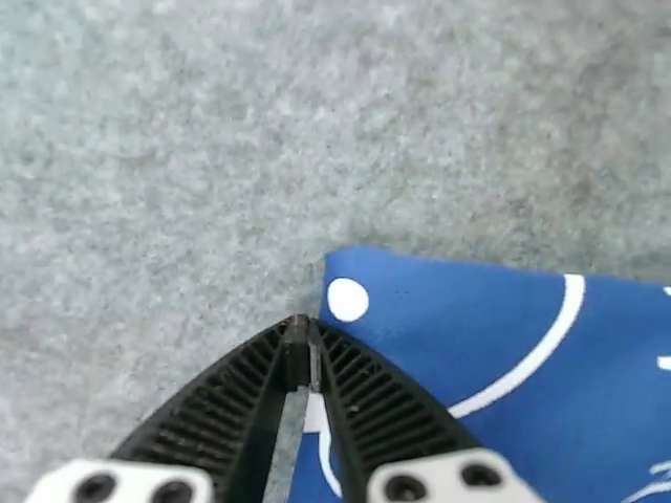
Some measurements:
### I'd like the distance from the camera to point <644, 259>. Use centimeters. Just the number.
12.0

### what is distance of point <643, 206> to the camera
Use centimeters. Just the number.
11.9

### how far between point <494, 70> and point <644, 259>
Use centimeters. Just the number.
6.0

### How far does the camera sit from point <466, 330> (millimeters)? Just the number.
115

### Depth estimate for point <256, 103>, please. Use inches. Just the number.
4.5

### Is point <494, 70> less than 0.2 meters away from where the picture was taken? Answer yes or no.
Yes.

